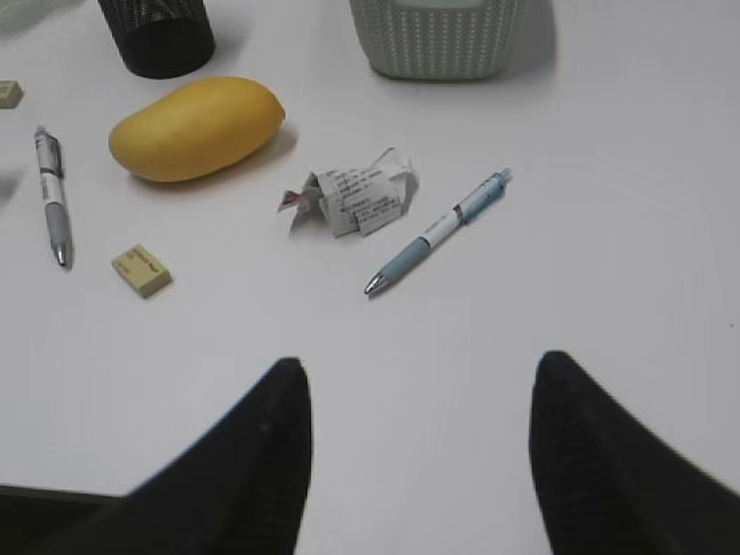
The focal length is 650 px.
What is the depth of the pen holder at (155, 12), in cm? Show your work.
Real size ≈ 7.4 cm
Edge pixels: (111, 30), (203, 3)
Apparent size = √((203 - 111)² + (30 - 3)²) = 96 px
Distance from the camera = focal length × real size / apparent size = 650 × 7.4 / 96 = 50.1 cm
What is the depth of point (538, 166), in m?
0.475
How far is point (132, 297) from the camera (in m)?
0.406
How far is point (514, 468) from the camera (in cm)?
34.0
